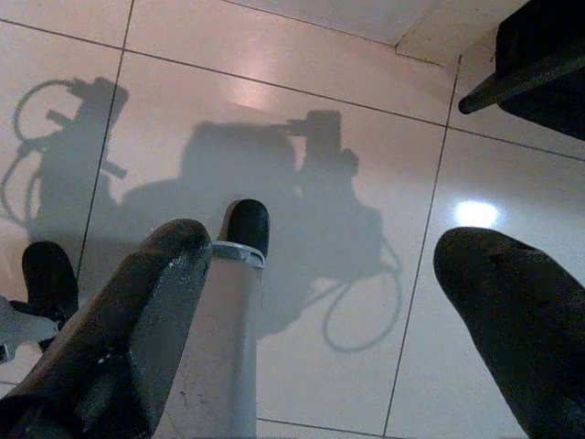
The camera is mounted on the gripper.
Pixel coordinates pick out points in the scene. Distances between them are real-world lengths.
Please estimate how far pixel (x=59, y=109) lies from pixel (x=301, y=46). -> 40.1 centimeters
Which is further off, pixel (x=97, y=248) or pixel (x=126, y=377)? -> pixel (x=97, y=248)
depth from camera for pixel (x=301, y=46) -> 61.2 centimeters
So how far is pixel (x=300, y=379) from pixel (x=327, y=240)? -> 25.1 centimeters
Please report the distance between the lens and pixel (x=327, y=240). -> 64.0 centimeters
Give me the depth of pixel (x=59, y=109). -> 58.4 centimeters
From the camera, how far is pixel (x=5, y=46)? -> 57.3 centimeters
What's the z-distance of pixel (x=300, y=379) from the camera? -> 65.3 centimeters
